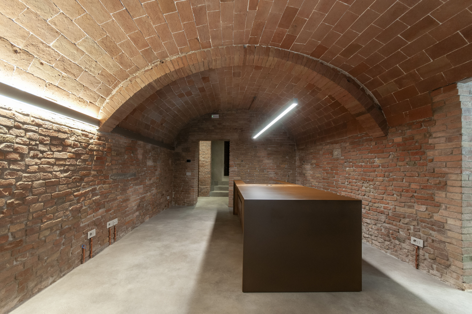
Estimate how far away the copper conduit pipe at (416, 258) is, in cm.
245.7
